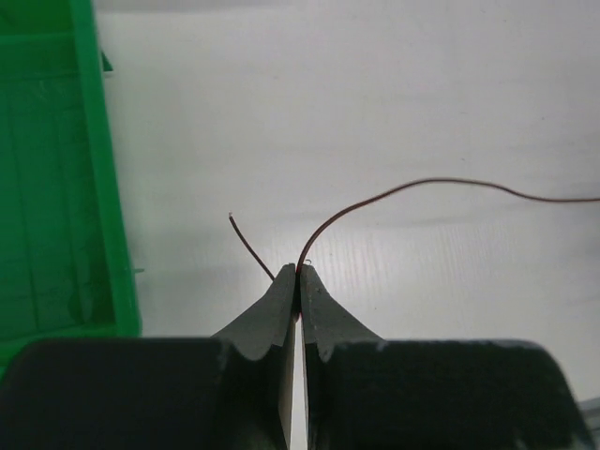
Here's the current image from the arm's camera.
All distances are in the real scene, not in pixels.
Between pixel (541, 223) and pixel (277, 235), what's the distance? Use a full sentence. The distance separating pixel (541, 223) and pixel (277, 235) is roughly 24.0 centimetres.
Camera-to-pixel (34, 37) range? Use a full sentence. Pixel (34, 37) is at a depth of 26.7 centimetres.
Distance from camera: which is greater, pixel (284, 334) or pixel (121, 51)? Use a full sentence. Comparing how far pixel (284, 334) and pixel (121, 51) are from the camera, the farther is pixel (121, 51).
nearer the camera? pixel (541, 223) or pixel (325, 427)
Use a full sentence. When pixel (541, 223) and pixel (325, 427) are compared by distance to the camera, the closer is pixel (325, 427).
Which is closer: pixel (277, 235), pixel (563, 33)? Use a full sentence. Comparing how far pixel (277, 235) and pixel (563, 33) are from the camera, the nearer is pixel (277, 235).
